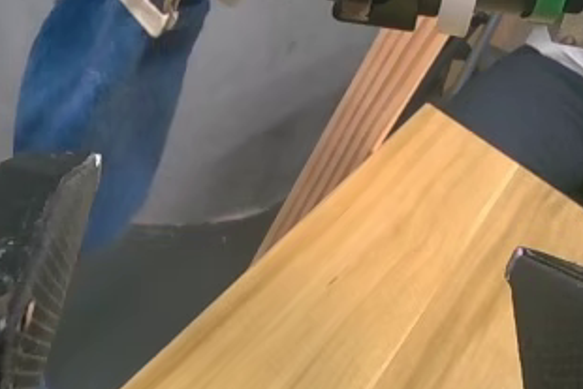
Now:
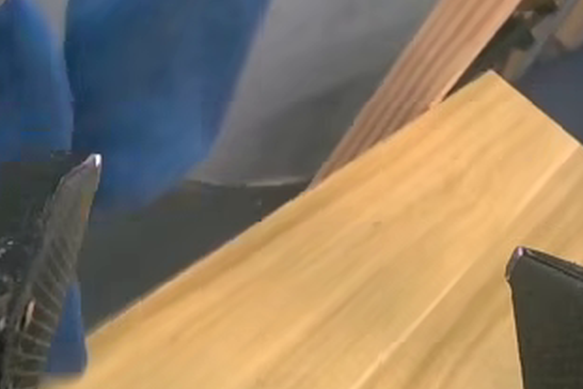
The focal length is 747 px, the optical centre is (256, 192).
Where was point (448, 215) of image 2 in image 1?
[399, 260]
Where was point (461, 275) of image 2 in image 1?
[418, 319]
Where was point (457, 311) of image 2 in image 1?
[418, 356]
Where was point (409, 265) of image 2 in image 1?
[367, 317]
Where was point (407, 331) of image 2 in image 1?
[371, 384]
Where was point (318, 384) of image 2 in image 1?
out of view
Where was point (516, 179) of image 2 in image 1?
[460, 214]
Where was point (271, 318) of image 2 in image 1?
out of view
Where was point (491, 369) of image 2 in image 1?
out of view
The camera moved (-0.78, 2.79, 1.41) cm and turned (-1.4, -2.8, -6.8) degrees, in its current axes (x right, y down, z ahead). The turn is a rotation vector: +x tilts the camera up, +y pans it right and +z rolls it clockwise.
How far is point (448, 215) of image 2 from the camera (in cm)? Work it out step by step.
In image 1: (399, 260)
Lens distortion: small
Corrected for the turn = (399, 260) rotated by (1.4, 2.8, 6.8) degrees = (429, 261)
Shift in y = 261 - 215 = 46 px
Pixels from centre = 261 - 192 = 69 px
Depth = (focal length · move down - pixels from centre · move ahead) / shift = (747 · 2.79 - 69 · 1.41) / 46 = (2084.13 - 97.29) / 46 = 1986.84 / 46 = 43.2 cm
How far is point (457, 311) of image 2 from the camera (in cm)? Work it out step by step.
In image 1: (418, 356)
Lens distortion: small
Corrected for the turn = (418, 356) rotated by (1.4, 2.8, 6.8) degrees = (436, 359)
Shift in y = 359 - 311 = 48 px
Pixels from centre = 359 - 192 = 167 px
Depth = (focal length · move down - pixels from centre · move ahead) / shift = (747 · 2.79 - 167 · 1.41) / 48 = (2084.13 - 235.47) / 48 = 1848.66 / 48 = 38.5 cm
